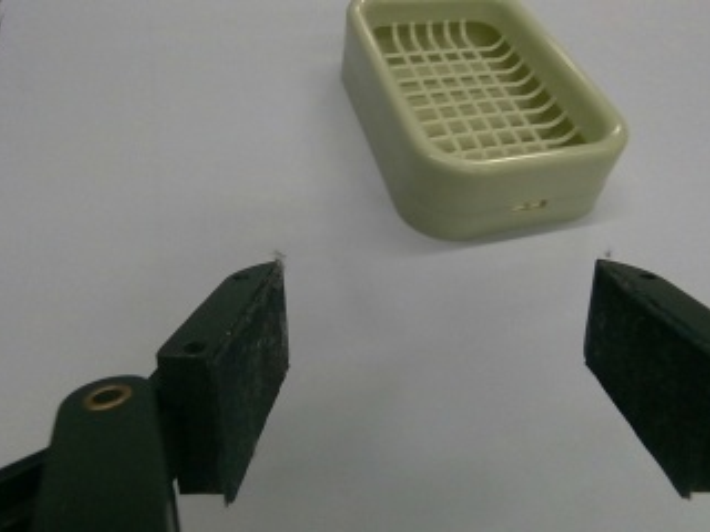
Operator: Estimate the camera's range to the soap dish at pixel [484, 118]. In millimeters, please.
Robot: 186 mm.
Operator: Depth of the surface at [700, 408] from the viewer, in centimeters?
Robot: 7 cm.
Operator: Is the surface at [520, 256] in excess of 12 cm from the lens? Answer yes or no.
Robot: Yes.
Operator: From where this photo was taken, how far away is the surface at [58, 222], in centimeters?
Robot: 17 cm.
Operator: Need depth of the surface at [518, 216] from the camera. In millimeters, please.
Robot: 176 mm.
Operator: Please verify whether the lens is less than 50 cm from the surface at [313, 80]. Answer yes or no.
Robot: Yes.
